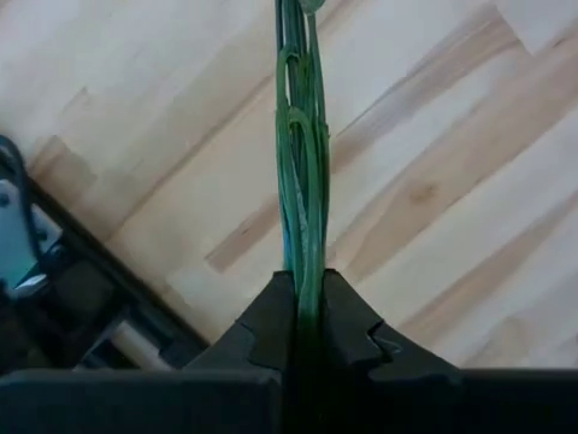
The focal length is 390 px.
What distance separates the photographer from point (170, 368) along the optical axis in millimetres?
257

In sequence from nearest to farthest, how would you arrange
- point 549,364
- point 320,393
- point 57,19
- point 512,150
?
point 320,393
point 57,19
point 512,150
point 549,364

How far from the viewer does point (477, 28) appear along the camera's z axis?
23.0cm

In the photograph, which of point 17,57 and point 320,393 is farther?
point 17,57

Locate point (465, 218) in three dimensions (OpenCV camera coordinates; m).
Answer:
(0.113, 0.001, 0.258)

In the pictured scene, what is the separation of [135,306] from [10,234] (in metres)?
0.09

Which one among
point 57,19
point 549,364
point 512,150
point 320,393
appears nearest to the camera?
point 320,393

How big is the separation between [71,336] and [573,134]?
12.32 inches

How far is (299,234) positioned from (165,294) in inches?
7.55

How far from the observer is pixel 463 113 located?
0.24 m

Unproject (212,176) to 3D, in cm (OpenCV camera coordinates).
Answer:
(-4.9, -2.6, 24.5)

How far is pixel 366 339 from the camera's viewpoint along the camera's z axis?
0.07 metres

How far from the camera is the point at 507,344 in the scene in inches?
11.12

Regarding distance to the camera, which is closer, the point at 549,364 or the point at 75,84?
the point at 75,84

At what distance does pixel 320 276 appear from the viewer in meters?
0.10

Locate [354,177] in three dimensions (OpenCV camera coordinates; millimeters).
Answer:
(41, -25, 249)

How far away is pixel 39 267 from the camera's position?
22.8cm

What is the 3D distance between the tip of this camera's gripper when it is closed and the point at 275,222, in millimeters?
146

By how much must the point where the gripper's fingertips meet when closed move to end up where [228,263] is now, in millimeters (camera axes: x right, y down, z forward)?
(-44, 11, 151)

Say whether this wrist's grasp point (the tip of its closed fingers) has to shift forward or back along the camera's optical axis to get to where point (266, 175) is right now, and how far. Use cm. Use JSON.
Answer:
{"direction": "forward", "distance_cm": 13.6}

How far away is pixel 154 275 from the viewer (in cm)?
26.1

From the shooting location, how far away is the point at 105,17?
0.718ft

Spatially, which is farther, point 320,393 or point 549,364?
point 549,364

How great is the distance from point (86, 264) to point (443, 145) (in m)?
0.23

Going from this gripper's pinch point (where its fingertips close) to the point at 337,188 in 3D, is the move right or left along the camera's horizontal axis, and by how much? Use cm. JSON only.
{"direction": "right", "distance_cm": 2.8}

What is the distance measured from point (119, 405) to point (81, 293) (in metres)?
0.21

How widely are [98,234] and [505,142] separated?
10.45 inches
